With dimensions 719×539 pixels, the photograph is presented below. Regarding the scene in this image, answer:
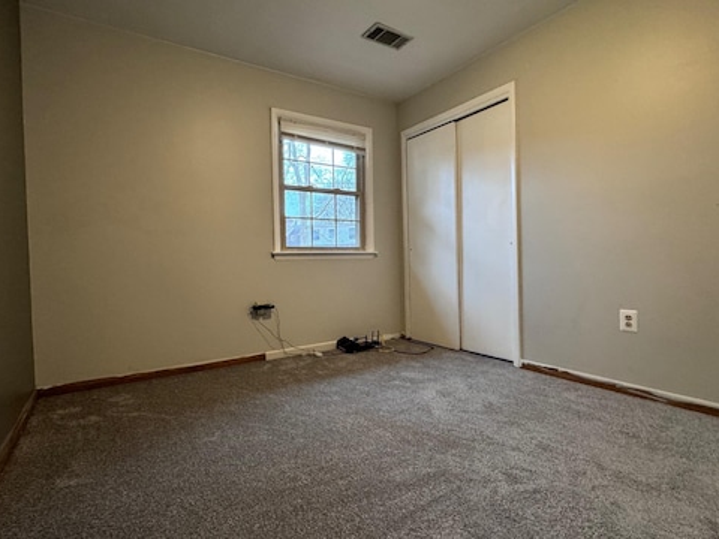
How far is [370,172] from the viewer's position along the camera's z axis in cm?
338

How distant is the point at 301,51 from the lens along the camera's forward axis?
2627mm

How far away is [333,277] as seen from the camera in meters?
3.19

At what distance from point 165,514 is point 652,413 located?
7.03 feet

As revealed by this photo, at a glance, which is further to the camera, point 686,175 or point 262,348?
point 262,348

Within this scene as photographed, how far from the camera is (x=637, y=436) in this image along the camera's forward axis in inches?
57.4

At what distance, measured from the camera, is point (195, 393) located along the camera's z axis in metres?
2.12

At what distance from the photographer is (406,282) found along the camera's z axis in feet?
11.6

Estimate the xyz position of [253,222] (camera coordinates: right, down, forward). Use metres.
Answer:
(-0.86, -0.39, 2.82)

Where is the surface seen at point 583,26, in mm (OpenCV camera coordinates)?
(1396, -1515, 2107)

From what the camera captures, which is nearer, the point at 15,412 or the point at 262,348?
the point at 15,412

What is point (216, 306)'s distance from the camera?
2.66 metres

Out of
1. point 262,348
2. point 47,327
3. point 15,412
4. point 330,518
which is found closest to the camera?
point 330,518

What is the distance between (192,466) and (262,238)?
72.9 inches

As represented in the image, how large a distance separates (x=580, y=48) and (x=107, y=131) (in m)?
3.10

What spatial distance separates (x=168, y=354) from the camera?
248cm

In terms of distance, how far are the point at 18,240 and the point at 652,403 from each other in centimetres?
349

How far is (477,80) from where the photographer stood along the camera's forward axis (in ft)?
9.05

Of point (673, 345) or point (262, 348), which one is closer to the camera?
point (673, 345)

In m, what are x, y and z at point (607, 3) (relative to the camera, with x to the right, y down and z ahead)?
(1.47, -1.57, 2.00)

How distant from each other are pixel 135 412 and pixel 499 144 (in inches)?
117

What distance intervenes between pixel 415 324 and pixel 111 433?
8.39 feet

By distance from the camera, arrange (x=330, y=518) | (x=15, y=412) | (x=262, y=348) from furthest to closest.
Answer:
1. (x=262, y=348)
2. (x=15, y=412)
3. (x=330, y=518)
